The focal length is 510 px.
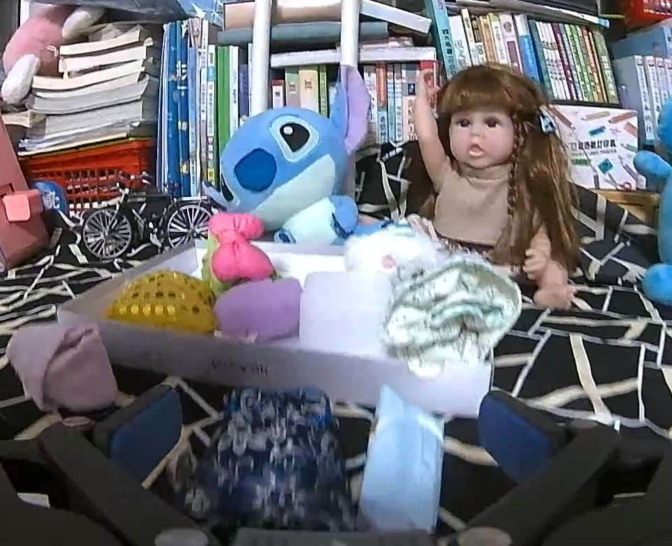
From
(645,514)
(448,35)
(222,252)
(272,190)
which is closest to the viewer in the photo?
(645,514)

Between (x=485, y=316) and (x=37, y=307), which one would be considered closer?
(x=485, y=316)

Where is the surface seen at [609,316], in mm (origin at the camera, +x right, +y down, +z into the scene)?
(236, 38, 404)

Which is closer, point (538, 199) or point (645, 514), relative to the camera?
point (645, 514)

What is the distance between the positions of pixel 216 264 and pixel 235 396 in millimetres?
165

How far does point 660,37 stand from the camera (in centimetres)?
50.0

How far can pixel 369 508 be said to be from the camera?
0.642 feet

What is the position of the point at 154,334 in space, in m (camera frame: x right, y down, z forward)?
(-0.114, 0.039, 0.313)

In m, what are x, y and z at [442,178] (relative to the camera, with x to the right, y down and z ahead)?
(0.107, -0.096, 0.512)

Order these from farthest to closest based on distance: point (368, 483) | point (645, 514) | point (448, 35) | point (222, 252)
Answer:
point (448, 35) > point (222, 252) > point (368, 483) > point (645, 514)

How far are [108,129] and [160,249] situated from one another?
16.7 cm

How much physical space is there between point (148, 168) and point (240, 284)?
0.307 metres

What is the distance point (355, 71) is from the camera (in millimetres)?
542

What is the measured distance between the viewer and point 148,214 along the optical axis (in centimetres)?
60.5

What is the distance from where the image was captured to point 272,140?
0.492 metres

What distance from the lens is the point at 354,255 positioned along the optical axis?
38.4 cm

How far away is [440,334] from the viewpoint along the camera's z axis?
30.1 cm

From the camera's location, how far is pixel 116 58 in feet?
1.997

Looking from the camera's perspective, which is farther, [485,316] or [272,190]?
[272,190]

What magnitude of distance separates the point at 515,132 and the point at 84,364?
410 mm

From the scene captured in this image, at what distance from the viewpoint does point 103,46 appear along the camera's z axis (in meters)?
0.606

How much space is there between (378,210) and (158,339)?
347mm

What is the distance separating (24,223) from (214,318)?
40.9cm
